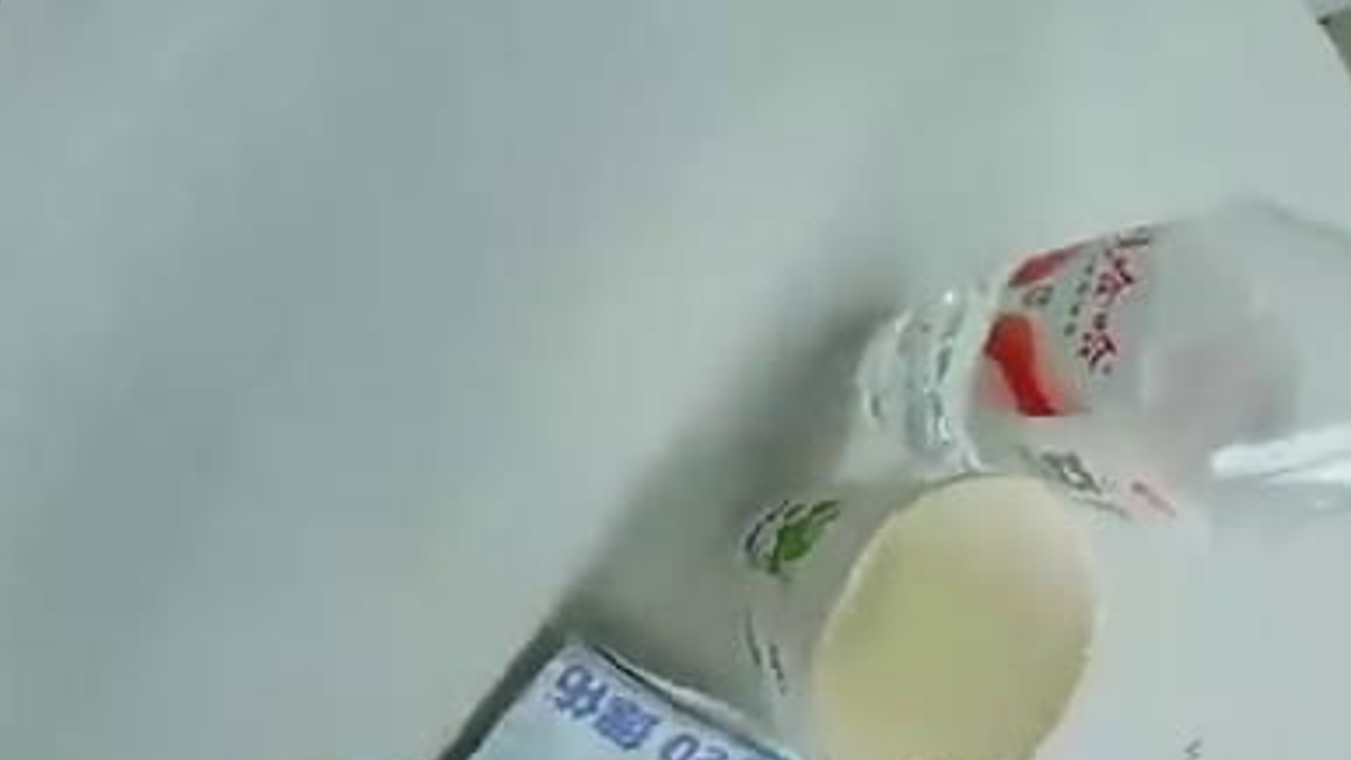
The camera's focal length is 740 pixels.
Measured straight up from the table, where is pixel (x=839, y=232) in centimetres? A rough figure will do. 0
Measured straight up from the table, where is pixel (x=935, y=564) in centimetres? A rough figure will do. 7
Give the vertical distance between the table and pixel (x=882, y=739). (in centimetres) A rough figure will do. 8
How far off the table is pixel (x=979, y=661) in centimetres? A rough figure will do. 7
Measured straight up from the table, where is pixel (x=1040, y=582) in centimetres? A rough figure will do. 8
